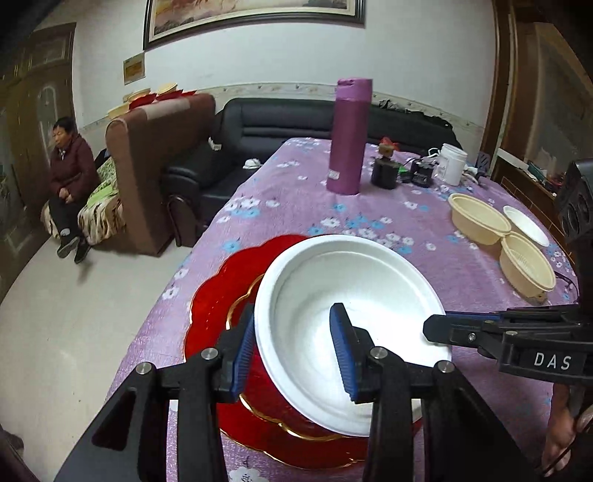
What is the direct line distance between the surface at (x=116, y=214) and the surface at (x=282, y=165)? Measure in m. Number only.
1.228
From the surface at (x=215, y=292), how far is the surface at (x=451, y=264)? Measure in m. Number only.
0.316
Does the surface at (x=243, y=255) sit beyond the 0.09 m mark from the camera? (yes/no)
Yes.
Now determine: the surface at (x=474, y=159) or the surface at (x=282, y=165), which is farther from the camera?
surface at (x=474, y=159)
